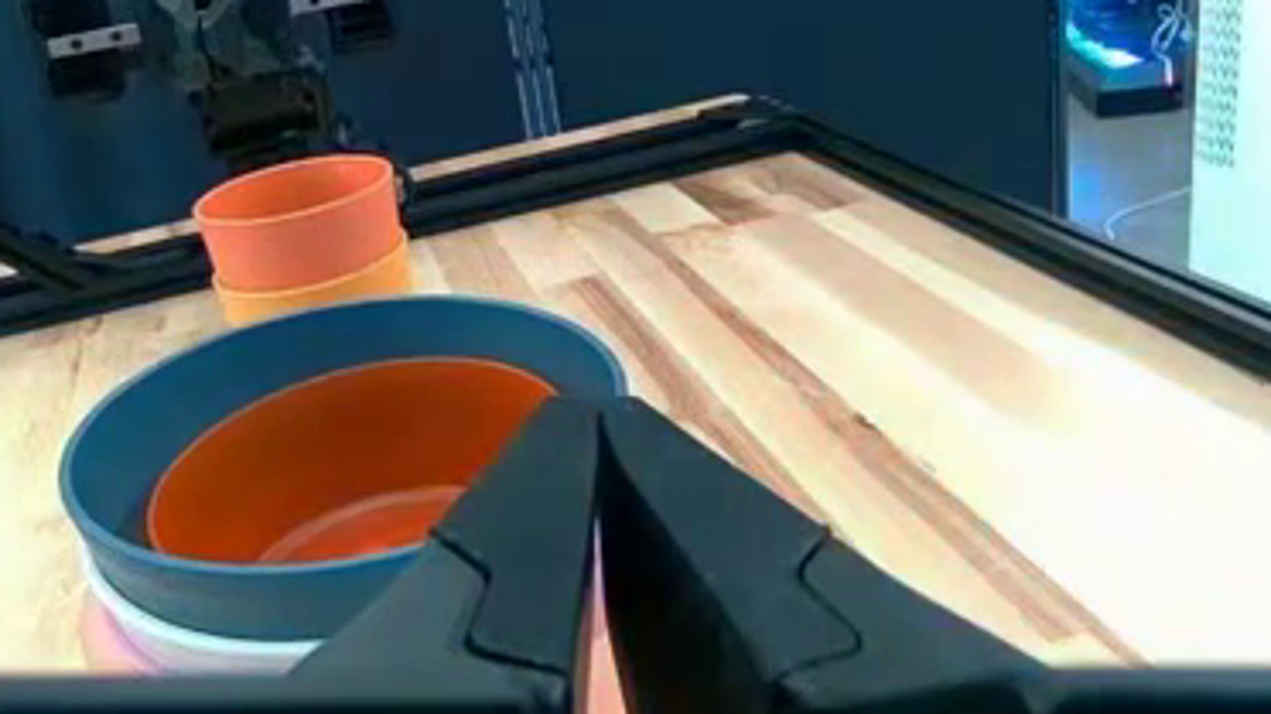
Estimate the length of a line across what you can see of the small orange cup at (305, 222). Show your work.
Actual size ~ 7.1 cm
Edge pixels: (207, 242), (395, 205)
Size in the image = sqrt((395 - 207)**2 + (242 - 205)**2) = 192 px
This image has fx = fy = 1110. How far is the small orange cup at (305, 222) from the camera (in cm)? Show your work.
Distance from the camera = focal length * actual size / size in the image = 1110 * 7.1 / 192 = 41.0 cm
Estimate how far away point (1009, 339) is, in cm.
48.3
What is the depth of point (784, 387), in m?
0.481
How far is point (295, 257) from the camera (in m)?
0.404
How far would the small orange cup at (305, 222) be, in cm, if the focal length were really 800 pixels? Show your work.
Distance from the camera = focal length * actual size / size in the image = 800 * 7.1 / 192 = 29.6 cm
